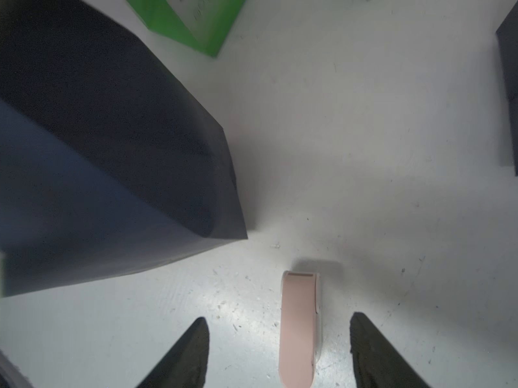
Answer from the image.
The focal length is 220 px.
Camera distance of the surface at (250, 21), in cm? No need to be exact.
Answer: About 23 cm.
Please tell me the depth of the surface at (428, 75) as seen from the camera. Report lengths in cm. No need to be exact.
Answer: 17 cm from the camera.
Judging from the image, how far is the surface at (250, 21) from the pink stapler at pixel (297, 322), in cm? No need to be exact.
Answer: Around 26 cm.
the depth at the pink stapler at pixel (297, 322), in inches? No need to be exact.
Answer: It's roughly 6 in from the lens.
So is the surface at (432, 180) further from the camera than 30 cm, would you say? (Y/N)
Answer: N
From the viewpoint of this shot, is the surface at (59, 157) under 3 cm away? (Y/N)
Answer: N
